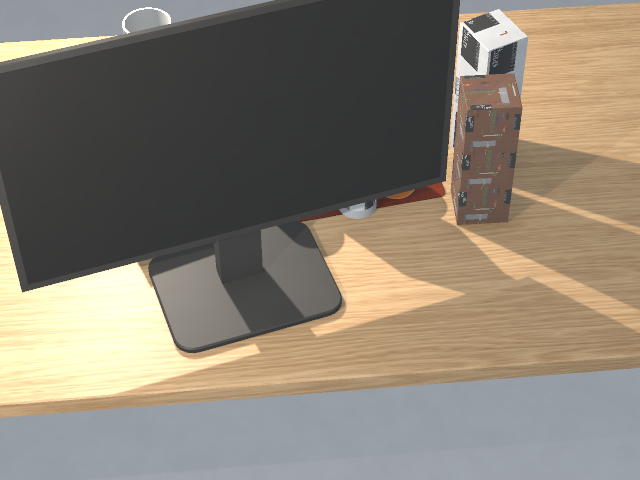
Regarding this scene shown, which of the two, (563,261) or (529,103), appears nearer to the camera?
(563,261)

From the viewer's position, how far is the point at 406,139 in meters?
1.706

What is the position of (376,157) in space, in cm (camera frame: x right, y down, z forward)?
(6.9, -10.1, 171.0)

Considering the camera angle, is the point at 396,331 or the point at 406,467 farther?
the point at 406,467

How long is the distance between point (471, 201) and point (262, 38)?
1.469ft

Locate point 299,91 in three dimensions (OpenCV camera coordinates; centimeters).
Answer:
(-2.3, -16.8, 159.0)

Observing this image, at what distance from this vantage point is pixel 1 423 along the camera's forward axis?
2.661 meters

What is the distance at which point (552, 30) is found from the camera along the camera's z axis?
215.2 centimetres

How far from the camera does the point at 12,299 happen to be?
1789mm

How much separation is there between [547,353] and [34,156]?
663mm

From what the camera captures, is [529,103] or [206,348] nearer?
[206,348]

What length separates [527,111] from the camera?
2026mm

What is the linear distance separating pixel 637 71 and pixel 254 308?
2.374 feet

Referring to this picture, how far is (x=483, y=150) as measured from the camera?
177.4 cm

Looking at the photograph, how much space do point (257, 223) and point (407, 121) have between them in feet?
0.727

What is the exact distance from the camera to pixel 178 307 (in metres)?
1.765

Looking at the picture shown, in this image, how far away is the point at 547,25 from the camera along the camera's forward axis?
2.161m
